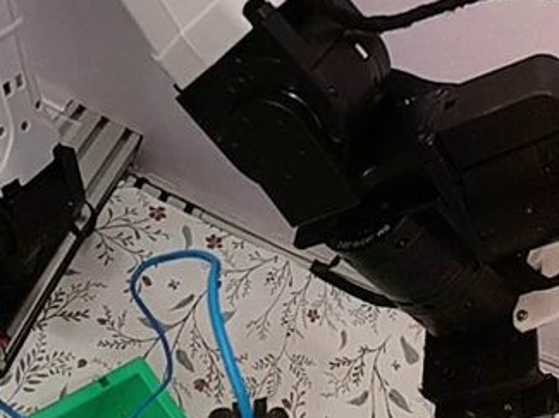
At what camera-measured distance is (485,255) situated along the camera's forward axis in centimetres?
22.3

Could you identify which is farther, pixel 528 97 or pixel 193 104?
pixel 193 104

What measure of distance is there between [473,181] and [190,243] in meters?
0.399

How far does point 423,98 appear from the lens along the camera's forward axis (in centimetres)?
23.7

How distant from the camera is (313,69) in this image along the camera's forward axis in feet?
0.668

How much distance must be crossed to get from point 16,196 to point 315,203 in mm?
216

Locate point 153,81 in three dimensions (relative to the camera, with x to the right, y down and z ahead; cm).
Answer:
(-12.8, -12.9, 57.8)

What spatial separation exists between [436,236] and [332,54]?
0.088m

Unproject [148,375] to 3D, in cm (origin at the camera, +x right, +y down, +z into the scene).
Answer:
(-8.9, 11.8, 39.4)

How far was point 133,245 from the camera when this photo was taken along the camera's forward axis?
1.785 feet

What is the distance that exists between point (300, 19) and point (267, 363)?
38.1 centimetres

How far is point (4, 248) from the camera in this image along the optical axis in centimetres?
36.4

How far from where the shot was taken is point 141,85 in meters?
0.584

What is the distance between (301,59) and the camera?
201 mm

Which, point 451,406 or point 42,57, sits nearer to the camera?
point 451,406

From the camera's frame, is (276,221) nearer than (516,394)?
No

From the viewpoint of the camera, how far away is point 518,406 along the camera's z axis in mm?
276
